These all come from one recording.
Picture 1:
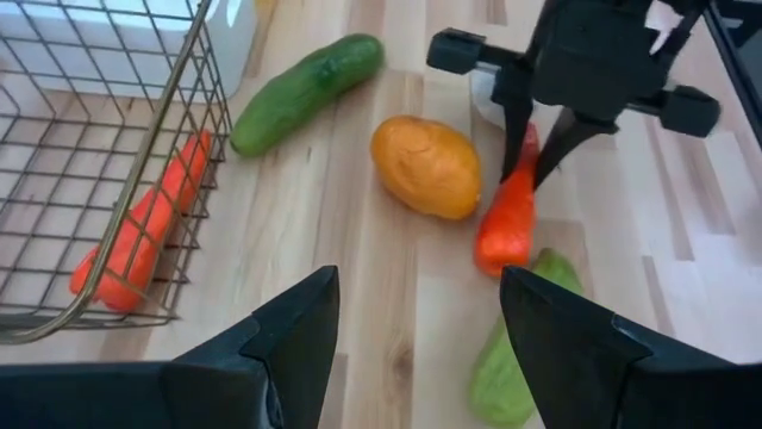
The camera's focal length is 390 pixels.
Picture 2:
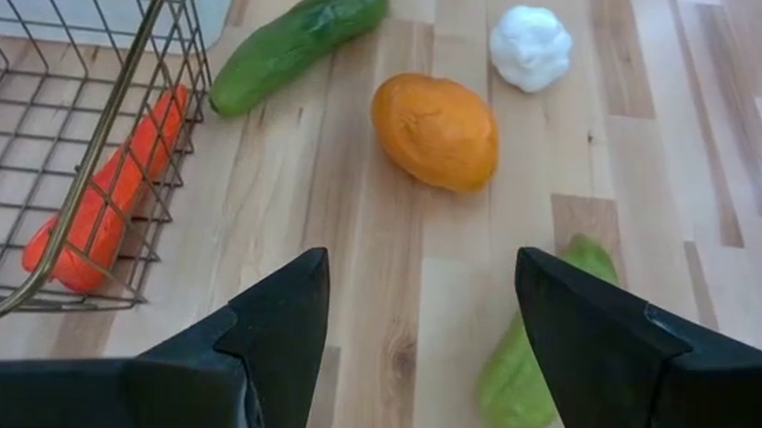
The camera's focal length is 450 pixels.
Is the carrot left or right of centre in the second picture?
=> left
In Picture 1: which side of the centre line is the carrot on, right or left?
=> right
